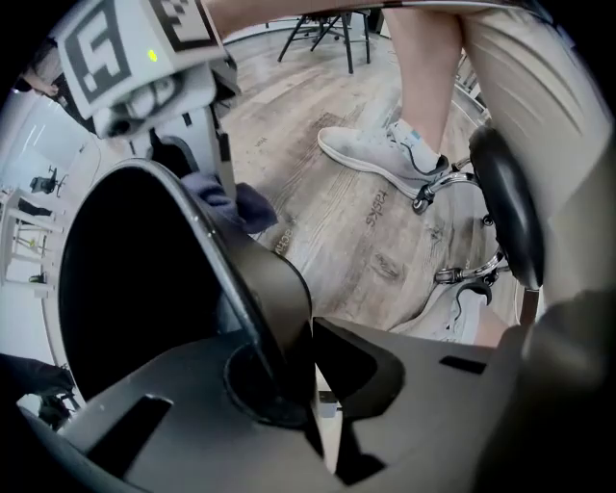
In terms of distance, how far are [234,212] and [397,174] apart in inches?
13.52

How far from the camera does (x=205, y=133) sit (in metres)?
0.07

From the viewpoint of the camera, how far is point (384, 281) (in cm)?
27.4

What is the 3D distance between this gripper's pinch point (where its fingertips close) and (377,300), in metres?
0.21

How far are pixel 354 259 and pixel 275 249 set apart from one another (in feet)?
0.52

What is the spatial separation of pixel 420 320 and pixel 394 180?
1.026ft

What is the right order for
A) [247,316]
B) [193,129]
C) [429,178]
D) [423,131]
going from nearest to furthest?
[247,316] < [193,129] < [423,131] < [429,178]

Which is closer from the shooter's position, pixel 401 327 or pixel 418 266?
pixel 401 327

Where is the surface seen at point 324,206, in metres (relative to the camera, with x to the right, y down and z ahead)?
(0.034, -0.085, 0.303)

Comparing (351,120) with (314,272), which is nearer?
(314,272)

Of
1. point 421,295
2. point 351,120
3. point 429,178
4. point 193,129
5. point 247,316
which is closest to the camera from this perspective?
point 247,316

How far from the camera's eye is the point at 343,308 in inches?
10.34

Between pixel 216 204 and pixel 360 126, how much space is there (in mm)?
497

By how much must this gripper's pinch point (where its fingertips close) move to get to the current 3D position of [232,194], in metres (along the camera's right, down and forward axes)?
(-0.078, -0.101, 0.011)

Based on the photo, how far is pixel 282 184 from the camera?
1.024 ft

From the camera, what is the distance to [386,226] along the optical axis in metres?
0.30

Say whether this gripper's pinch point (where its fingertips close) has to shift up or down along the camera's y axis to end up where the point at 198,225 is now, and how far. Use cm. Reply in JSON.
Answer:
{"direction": "up", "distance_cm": 6.1}

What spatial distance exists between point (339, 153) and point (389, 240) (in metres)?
0.23

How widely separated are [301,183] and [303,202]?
5.0 centimetres

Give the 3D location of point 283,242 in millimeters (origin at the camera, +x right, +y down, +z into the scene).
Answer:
(-50, -8, 285)

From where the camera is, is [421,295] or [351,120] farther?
[351,120]

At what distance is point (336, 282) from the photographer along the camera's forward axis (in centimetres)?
27.2

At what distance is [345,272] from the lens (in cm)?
27.6

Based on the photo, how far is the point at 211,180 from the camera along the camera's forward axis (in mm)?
96

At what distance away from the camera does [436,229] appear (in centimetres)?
30.1

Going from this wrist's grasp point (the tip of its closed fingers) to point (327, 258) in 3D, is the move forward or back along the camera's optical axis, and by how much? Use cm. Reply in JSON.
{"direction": "forward", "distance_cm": 17.1}

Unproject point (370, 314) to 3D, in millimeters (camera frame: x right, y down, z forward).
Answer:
(122, 135, 261)
